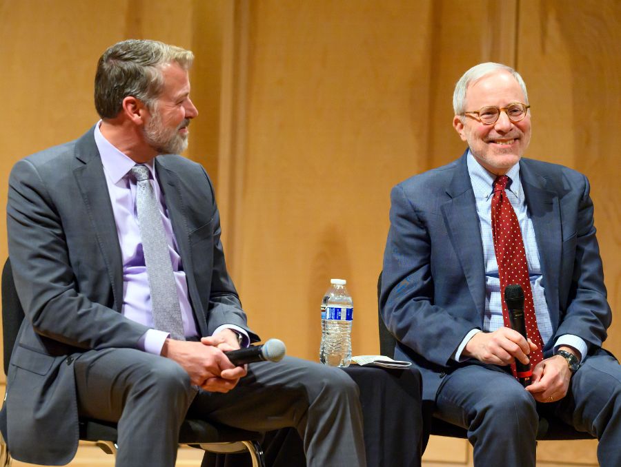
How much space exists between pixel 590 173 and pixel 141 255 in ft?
10.4

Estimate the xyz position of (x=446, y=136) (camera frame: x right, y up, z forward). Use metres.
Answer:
(0.62, 0.45, 7.38)

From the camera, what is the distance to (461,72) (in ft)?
24.1

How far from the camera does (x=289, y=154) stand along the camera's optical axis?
290 inches

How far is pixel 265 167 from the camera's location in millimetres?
7355

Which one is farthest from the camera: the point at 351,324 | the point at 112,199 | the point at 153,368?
the point at 351,324

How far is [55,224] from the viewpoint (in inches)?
171

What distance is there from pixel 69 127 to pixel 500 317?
2.84m

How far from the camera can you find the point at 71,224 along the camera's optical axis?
14.4 feet

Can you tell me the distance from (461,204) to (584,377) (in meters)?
0.72

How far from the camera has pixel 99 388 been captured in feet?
13.2

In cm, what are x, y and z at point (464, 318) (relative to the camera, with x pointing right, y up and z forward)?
(48, -26, 499)

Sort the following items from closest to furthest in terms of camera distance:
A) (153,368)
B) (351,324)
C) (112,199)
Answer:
(153,368), (112,199), (351,324)

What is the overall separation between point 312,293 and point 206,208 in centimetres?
236

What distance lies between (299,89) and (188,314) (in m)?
2.80

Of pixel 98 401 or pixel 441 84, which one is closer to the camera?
pixel 98 401

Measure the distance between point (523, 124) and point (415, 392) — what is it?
1.10m

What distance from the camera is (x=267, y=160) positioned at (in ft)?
24.1

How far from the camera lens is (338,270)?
736 centimetres

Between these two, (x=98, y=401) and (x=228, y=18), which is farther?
(x=228, y=18)

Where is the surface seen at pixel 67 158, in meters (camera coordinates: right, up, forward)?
(-0.69, 0.21, 4.55)

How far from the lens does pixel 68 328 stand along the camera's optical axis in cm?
414

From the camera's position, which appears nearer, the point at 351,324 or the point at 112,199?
the point at 112,199
